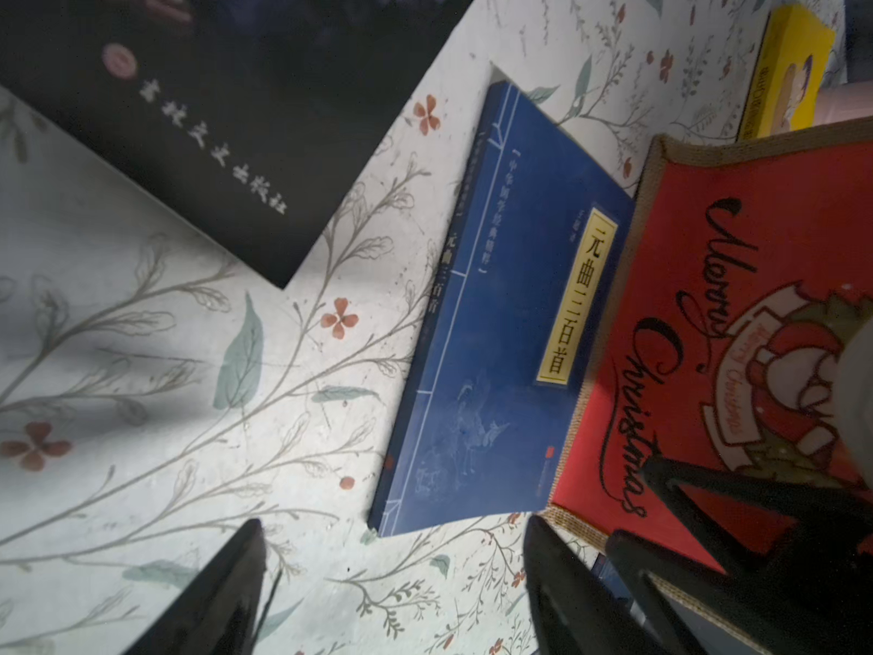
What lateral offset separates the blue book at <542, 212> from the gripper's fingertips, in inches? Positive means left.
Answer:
-2.8
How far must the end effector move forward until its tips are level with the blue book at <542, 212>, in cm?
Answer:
11.4
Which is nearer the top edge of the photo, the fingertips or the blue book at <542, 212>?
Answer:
the blue book at <542, 212>
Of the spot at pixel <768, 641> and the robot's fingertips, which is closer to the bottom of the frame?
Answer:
the spot at pixel <768, 641>
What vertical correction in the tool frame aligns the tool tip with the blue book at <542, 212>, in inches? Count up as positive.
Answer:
2.2
